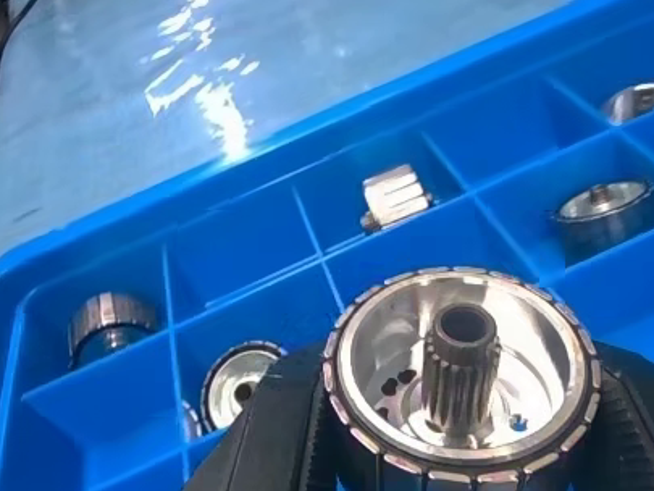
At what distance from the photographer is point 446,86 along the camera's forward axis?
0.213 m

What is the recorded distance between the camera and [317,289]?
0.633 feet

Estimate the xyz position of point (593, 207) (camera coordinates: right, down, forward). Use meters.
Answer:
(0.083, -0.012, 0.194)

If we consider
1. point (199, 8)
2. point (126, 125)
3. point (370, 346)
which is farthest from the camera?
point (199, 8)

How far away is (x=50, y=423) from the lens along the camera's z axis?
0.192 meters

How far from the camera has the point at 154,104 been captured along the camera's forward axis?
432 mm

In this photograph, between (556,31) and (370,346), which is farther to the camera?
(556,31)

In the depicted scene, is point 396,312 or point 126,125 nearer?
point 396,312

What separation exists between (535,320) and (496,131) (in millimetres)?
147

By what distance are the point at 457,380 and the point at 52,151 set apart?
1.353 ft

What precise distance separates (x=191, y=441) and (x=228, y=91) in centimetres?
29.1

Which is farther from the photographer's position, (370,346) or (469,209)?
(469,209)

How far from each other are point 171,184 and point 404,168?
0.077 metres

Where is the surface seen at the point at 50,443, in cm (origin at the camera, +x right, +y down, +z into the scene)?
(-8.0, 5.7, 18.6)

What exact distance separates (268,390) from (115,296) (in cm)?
14.8

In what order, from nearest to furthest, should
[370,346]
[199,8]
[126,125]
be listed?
[370,346] → [126,125] → [199,8]

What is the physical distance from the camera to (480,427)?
0.253 ft

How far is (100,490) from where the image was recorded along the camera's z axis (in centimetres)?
15.4

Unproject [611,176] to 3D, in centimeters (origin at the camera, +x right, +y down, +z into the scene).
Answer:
(9.1, -2.2, 20.0)

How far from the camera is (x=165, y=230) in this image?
0.706 feet

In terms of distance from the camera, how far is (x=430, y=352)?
0.079m

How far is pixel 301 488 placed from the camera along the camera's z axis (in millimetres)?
65

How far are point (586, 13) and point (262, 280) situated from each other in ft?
0.468
